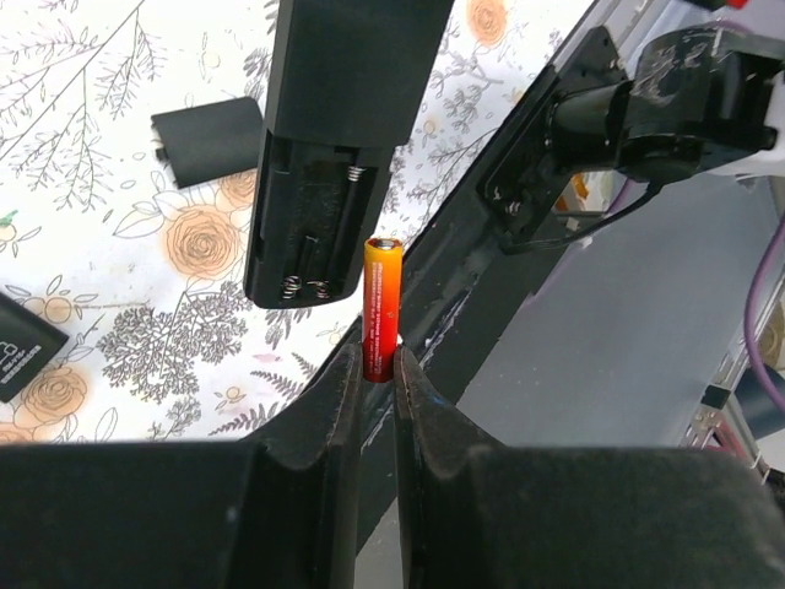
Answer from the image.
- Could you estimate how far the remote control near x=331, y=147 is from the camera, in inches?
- The remote control near x=331, y=147 sits about 4.7 in away.
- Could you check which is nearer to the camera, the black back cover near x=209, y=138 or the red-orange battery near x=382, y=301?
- The red-orange battery is closer to the camera.
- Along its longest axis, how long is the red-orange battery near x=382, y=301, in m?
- It's 0.043 m long.
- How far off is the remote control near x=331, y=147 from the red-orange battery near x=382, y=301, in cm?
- My estimate is 4.2 cm.
